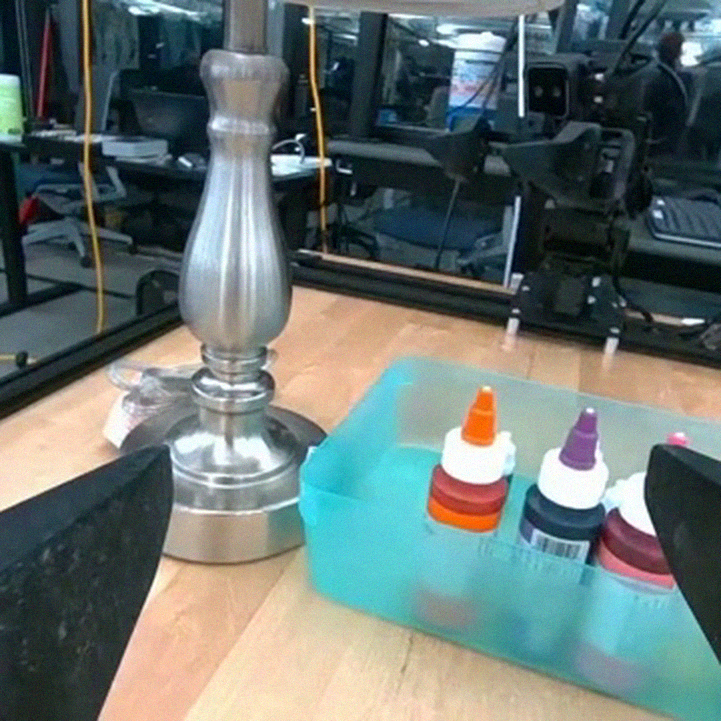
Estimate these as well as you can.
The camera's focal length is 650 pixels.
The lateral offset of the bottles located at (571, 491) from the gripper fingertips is 8.4 centimetres right.
